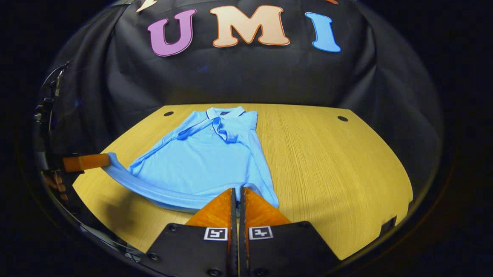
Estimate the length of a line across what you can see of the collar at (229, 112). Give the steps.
Actual size ≈ 16.3 cm
Opposite edges: (206, 113), (244, 112)
Size in pixels = √((244 − 206)² + (113 − 112)²) = 38 px
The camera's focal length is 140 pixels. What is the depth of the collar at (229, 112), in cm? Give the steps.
Distance from the camera = focal length × actual size / size in pixels = 140 × 16.3 / 38 = 60.1 cm
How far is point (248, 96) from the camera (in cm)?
65.7
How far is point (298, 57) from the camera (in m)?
0.511
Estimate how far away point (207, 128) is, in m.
0.455
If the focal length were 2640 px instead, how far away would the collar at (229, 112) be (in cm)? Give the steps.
Distance from the camera = focal length × actual size / size in pixels = 2640 × 16.3 / 38 = 1132.4 cm
